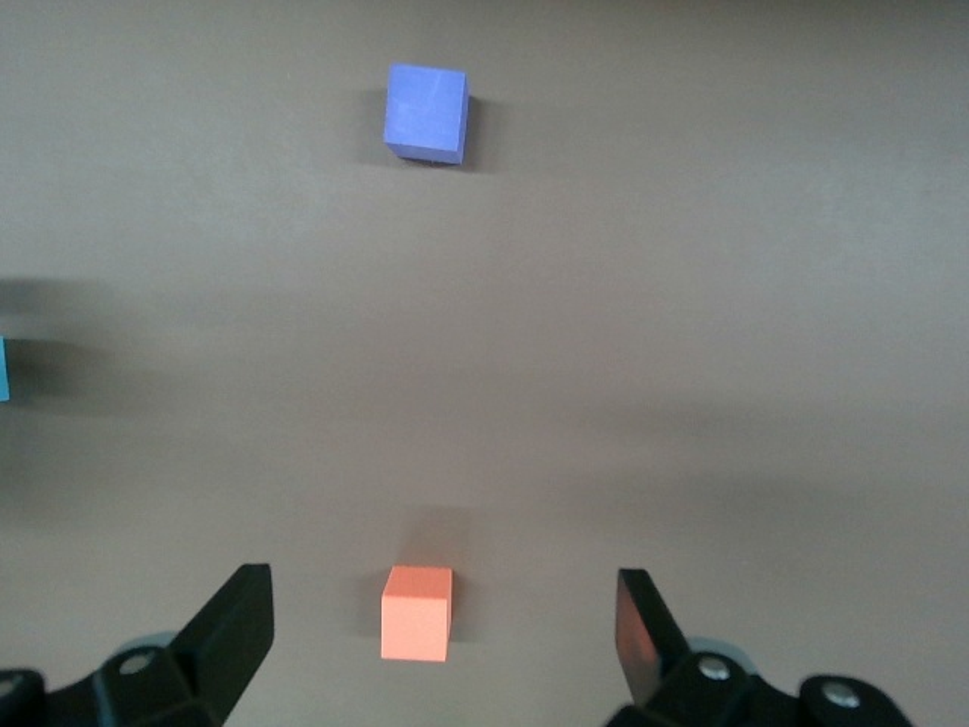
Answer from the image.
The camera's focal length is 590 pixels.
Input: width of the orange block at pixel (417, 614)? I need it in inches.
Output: About 2.5 in
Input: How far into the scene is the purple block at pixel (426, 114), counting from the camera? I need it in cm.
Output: About 46.5 cm
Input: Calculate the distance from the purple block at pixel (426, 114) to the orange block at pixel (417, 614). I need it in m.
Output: About 0.434 m
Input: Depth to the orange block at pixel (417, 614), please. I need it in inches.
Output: About 21.1 in
